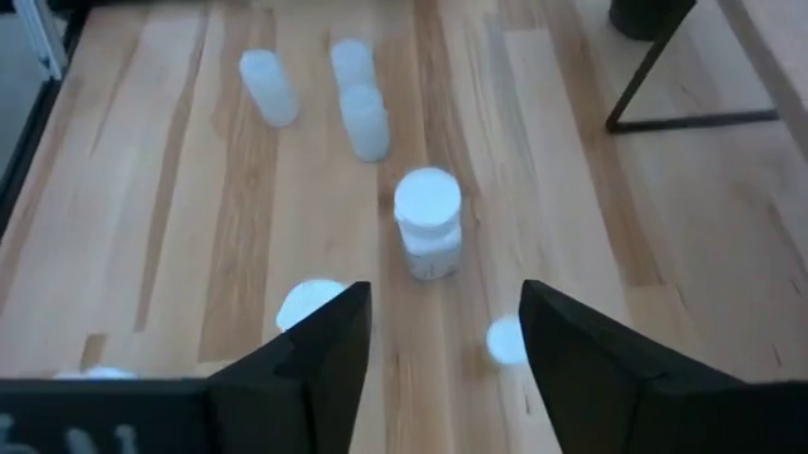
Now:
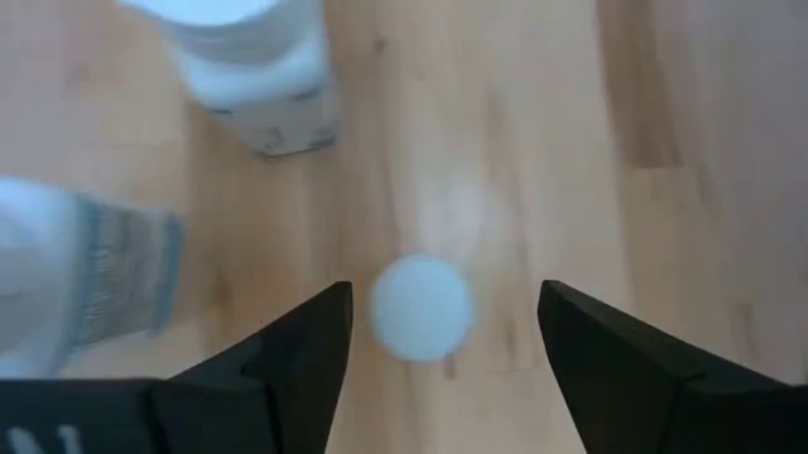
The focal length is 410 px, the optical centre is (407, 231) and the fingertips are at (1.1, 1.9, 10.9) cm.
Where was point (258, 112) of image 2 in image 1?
[430, 257]
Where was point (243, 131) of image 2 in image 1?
[419, 266]
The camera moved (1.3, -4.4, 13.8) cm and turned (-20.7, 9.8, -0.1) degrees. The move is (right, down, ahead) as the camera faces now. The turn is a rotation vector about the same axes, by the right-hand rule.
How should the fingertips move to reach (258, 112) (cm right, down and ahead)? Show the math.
In image 1: (430, 257)
Lens distortion: small
Without the rotation = (430, 257) rotated by (20.7, -9.8, 0.1) degrees = (358, 104)
Disparity in x = 358 - 258 = 100 px
Pixels from centre = 358 - 407 = -49 px
Depth = (focal length * move right - pixels from centre * move ahead) / disparity = (410 * 1.3 - (-49) * 13.8) / 100 = (533 - (-676.2)) / 100 = 1209.2 / 100 = 12.1 cm
Right of the camera = (x - centre x) * depth / focal length = (258 - 407) * 12.1 / 410 = -4.4 cm
Down from the camera = (y - centre y) * depth / focal length = (112 - 231) * 12.1 / 410 = -3.5 cm
Offset = (right, down, depth) - fingertips = (-4.4, -3.5, 12.1) - (1.1, 1.9, 10.9) = (-5.5, -5.4, 1.2) cm
Between the fingers? no
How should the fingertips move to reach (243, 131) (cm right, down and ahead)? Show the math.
In image 1: (419, 266)
Lens distortion: small
Without the rotation = (419, 266) rotated by (20.7, -9.8, 0.1) degrees = (347, 114)
Disparity in x = 347 - 243 = 104 px
Pixels from centre = 347 - 407 = -60 px
Depth = (focal length * move right - pixels from centre * move ahead) / disparity = (410 * 1.3 - (-60) * 13.8) / 104 = (533 - (-828)) / 104 = 1361 / 104 = 13.1 cm
Right of the camera = (x - centre x) * depth / focal length = (243 - 407) * 13.1 / 410 = -5.2 cm
Down from the camera = (y - centre y) * depth / focal length = (131 - 231) * 13.1 / 410 = -3.2 cm
Offset = (right, down, depth) - fingertips = (-5.2, -3.2, 13.1) - (1.1, 1.9, 10.9) = (-6.3, -5.1, 2.2) cm
Between the fingers? no
